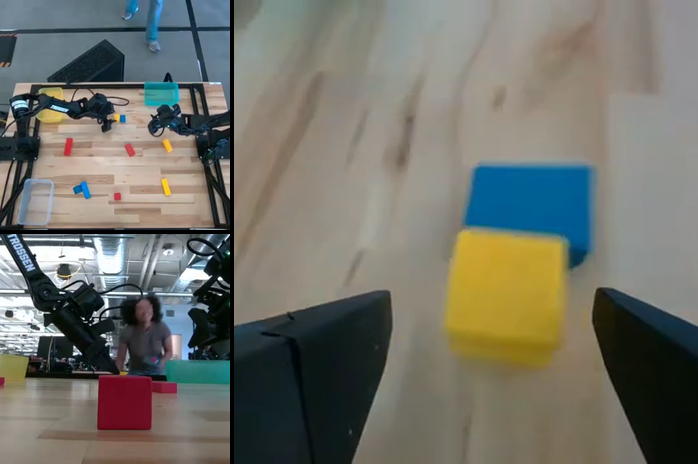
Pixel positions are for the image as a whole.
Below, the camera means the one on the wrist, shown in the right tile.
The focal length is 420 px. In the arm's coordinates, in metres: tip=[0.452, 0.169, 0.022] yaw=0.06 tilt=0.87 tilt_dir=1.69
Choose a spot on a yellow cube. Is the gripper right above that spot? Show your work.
Yellow cube: pixel (507, 295)
Spot straight below the gripper: (491, 309)
Offset right in the image ≈ 0.004 m
Offset up in the image ≈ 0.002 m
Image right, in the arm's axes = (cos(yaw), sin(yaw)) = (cos(0.06), sin(0.06)) = (0.998, 0.060)
Image up, in the arm's axes = (-sin(yaw), cos(yaw)) = (-0.060, 0.998)
Move = offset right × image right + offset up × image up = 0.004 × (0.998, 0.060) + 0.002 × (-0.060, 0.998) = (0.004, 0.002) m
Target = tip + move = (0.452, 0.169) + (0.004, 0.002) = (0.456, 0.171) m
Distance to move = √(0.004² + 0.002²) = 0.004 m
Lined up (within 0.02 m)? 0.004 < 0.02, so yes
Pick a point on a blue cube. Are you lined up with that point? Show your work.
Blue cube: pixel (533, 210)
Spot straight below the gripper: (491, 309)
Offset right in the image ≈ 0.014 m
Offset up in the image ≈ 0.032 m
Image right, in the arm's axes = (cos(yaw), sin(yaw)) = (cos(0.06), sin(0.06)) = (0.998, 0.060)
Image up, in the arm's axes = (-sin(yaw), cos(yaw)) = (-0.060, 0.998)
Move = offset right × image right + offset up × image up = 0.014 × (0.998, 0.060) + 0.032 × (-0.060, 0.998) = (0.012, 0.033) m
Target = tip + move = (0.452, 0.169) + (0.012, 0.033) = (0.464, 0.202) m
Distance to move = √(0.012² + 0.033²) = 0.035 m
Lined up (within 0.02 m)? 0.035 ≥ 0.02, so no
